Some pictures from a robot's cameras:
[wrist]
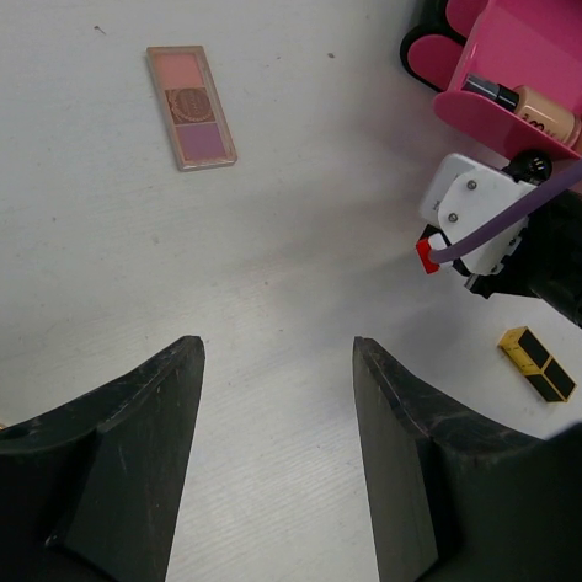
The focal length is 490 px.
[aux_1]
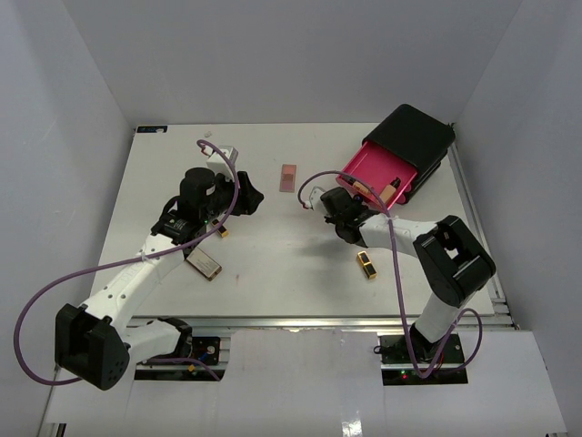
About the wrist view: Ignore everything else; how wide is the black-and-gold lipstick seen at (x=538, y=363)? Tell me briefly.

That'd be about 3.0 cm.

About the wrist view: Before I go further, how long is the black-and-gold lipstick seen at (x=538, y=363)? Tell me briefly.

I'd say 8.1 cm.

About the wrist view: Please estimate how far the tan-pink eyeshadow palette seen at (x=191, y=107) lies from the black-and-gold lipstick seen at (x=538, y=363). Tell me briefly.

Estimated: 36.9 cm.

